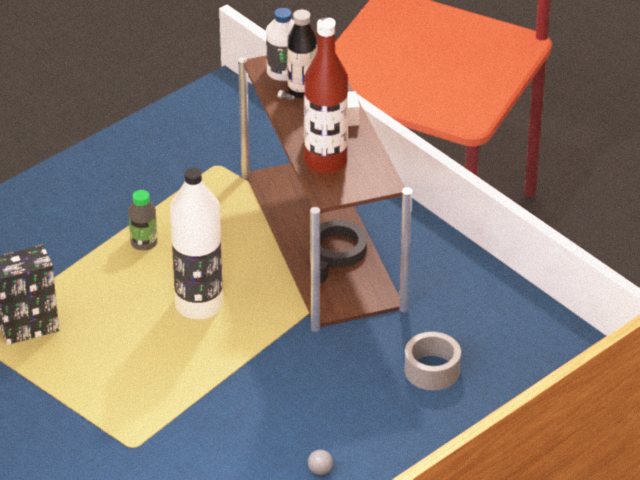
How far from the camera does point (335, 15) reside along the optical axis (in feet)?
20.668

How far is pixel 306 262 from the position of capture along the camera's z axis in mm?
4534

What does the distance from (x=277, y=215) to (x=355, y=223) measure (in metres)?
0.150

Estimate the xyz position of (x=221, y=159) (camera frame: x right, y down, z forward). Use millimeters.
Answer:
(-193, -158, 4774)

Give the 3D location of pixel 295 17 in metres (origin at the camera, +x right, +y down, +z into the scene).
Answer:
(-0.044, -0.399, 4.360)

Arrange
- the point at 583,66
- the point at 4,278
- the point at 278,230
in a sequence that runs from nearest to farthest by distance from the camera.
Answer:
the point at 4,278 → the point at 278,230 → the point at 583,66

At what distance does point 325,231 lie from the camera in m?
4.574

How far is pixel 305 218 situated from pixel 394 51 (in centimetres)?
90.5

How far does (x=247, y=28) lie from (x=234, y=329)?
0.745 meters

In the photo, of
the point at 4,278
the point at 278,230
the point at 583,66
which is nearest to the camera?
the point at 4,278

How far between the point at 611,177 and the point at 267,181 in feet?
4.468

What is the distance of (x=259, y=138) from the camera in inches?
189.88

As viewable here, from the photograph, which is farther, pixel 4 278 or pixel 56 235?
pixel 56 235

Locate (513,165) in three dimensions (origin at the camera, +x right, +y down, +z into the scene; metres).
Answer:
(0.465, -0.179, 5.846)

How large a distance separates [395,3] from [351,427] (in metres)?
1.593

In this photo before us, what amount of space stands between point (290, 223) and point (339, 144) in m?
0.386

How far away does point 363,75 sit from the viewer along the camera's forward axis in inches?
211.05

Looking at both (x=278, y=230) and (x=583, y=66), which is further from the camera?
(x=583, y=66)

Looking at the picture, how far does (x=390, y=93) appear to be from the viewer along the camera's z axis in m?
5.313

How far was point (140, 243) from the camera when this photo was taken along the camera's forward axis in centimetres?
455.8

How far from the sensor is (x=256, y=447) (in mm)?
4194

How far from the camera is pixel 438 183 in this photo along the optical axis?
15.077 ft
